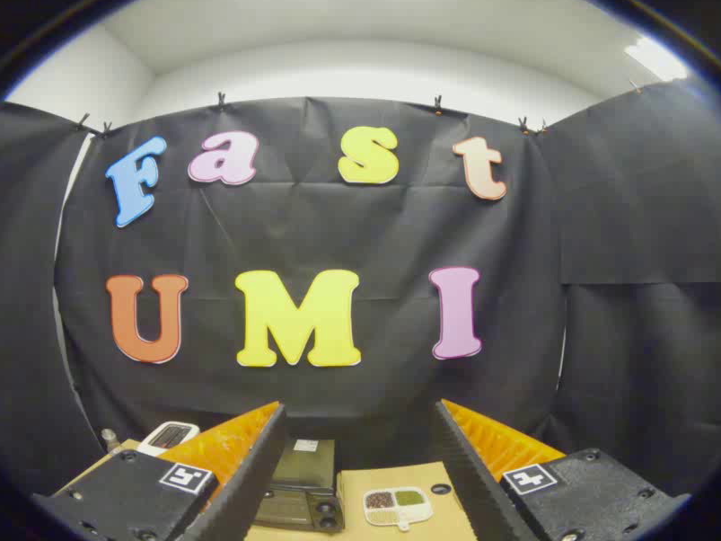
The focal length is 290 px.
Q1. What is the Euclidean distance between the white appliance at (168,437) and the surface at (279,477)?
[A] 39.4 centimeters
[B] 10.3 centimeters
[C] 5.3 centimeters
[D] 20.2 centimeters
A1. A

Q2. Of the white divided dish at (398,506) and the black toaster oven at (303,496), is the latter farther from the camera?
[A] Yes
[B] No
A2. B

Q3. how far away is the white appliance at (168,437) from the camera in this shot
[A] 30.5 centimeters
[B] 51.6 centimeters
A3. B

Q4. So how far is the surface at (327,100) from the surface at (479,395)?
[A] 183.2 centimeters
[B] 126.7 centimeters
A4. B

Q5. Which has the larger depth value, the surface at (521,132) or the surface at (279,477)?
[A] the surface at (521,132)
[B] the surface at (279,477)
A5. A

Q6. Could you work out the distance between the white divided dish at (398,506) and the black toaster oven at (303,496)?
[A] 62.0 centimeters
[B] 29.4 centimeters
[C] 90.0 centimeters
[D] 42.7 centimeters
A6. B

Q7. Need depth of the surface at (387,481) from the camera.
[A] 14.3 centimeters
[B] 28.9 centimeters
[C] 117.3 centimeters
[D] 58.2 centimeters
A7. D

